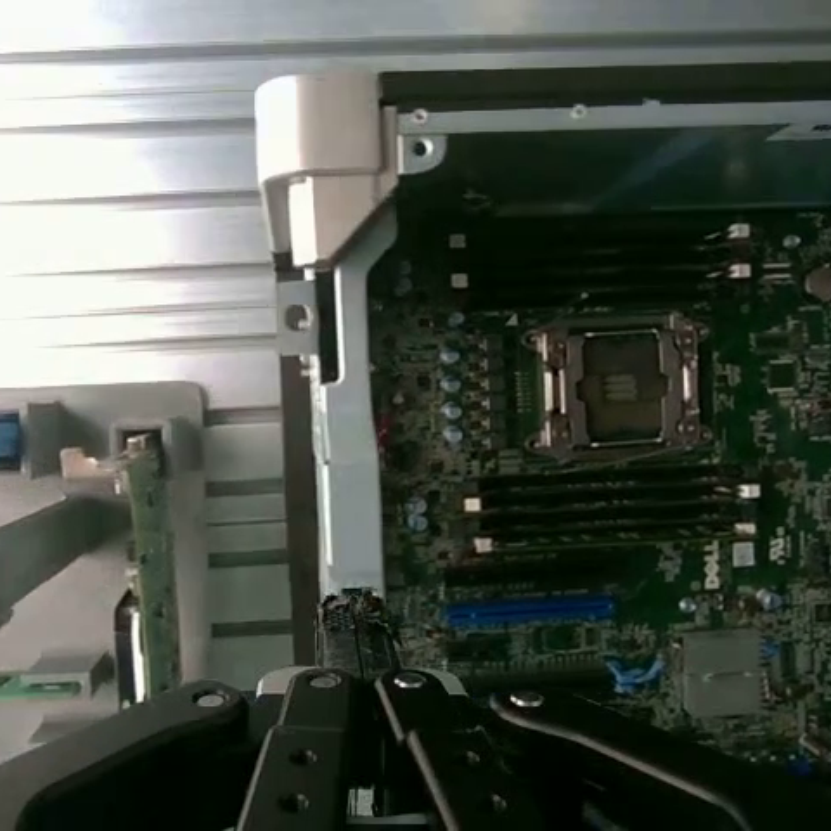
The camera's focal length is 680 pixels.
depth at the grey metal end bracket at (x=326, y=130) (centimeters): 20.4
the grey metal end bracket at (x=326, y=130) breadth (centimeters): 4.3
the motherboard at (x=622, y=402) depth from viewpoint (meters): 0.359
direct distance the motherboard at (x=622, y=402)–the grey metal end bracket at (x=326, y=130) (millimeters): 234
